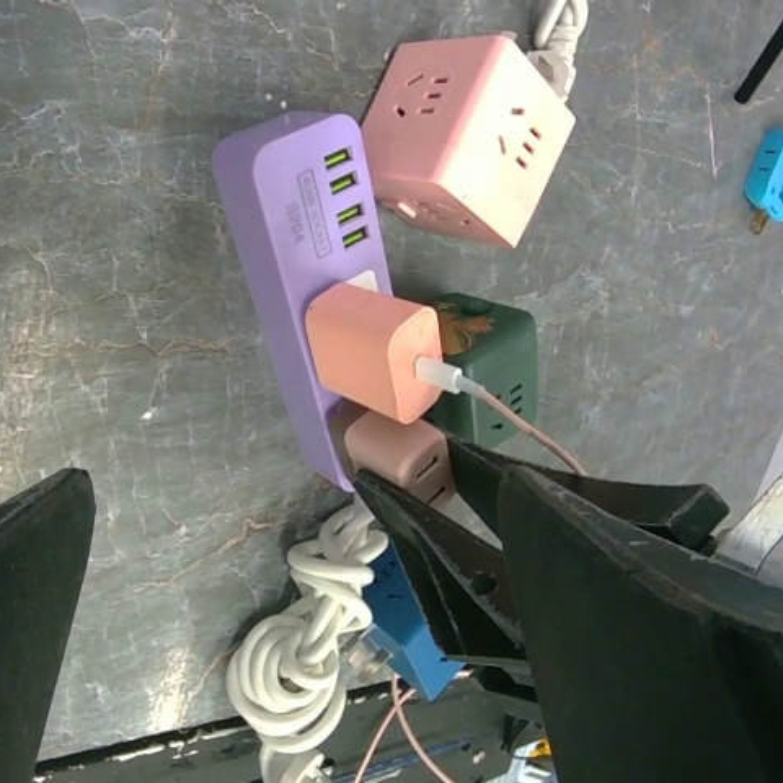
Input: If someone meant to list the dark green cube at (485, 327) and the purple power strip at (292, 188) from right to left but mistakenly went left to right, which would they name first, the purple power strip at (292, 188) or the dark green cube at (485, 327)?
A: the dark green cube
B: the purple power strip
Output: B
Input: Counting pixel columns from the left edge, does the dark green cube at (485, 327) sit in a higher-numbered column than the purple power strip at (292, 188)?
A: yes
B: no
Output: A
